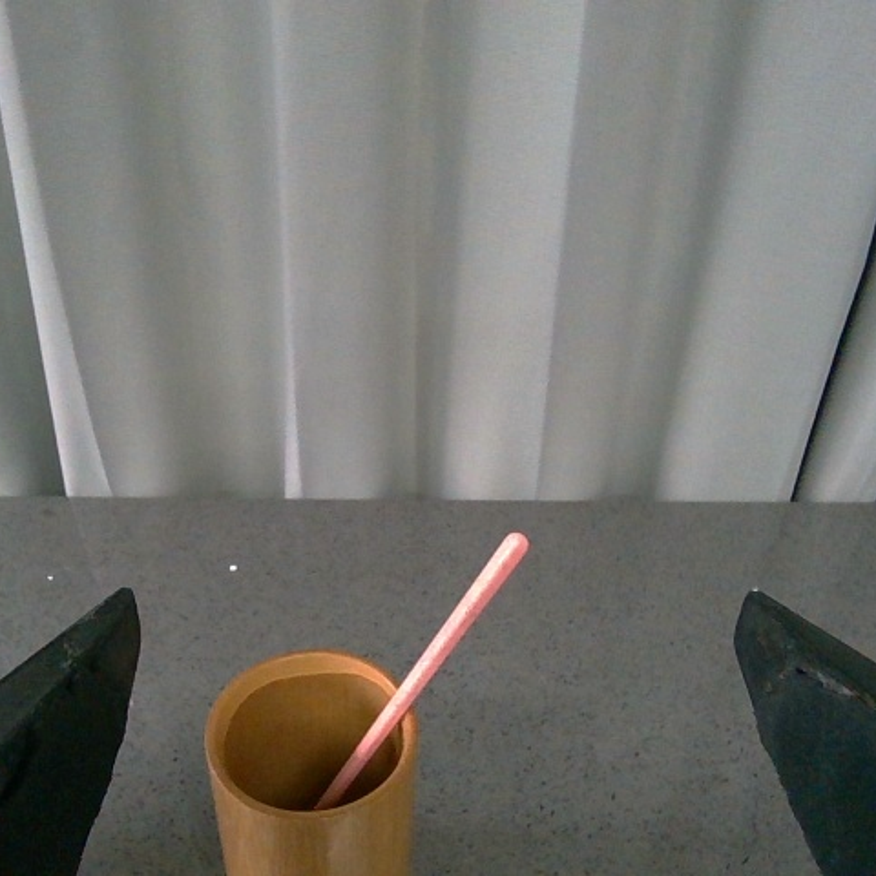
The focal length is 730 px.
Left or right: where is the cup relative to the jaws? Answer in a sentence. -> Horizontally, the cup is offset from the gripper to the left.
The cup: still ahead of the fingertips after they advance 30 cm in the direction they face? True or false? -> false
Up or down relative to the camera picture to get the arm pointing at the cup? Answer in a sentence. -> Aiming the end effector at the cup requires, in the camera image, a move down.
